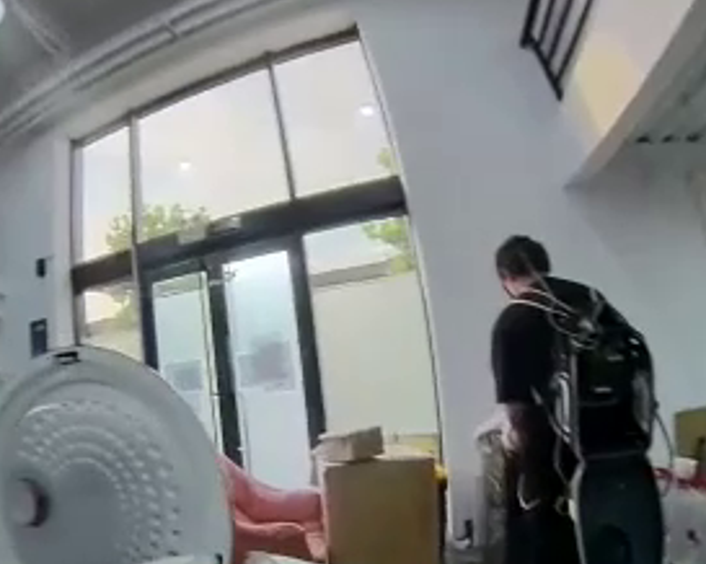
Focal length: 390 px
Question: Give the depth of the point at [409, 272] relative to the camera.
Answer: approx. 3.15m

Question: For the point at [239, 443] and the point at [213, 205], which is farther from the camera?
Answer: the point at [213, 205]

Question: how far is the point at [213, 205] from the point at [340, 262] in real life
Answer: approx. 1.32m

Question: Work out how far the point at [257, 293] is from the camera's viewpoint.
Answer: approx. 3.27m

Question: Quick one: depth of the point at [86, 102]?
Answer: approx. 3.66m

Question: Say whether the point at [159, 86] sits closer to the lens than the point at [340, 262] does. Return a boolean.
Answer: false

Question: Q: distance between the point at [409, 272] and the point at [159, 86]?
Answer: approx. 3.22m

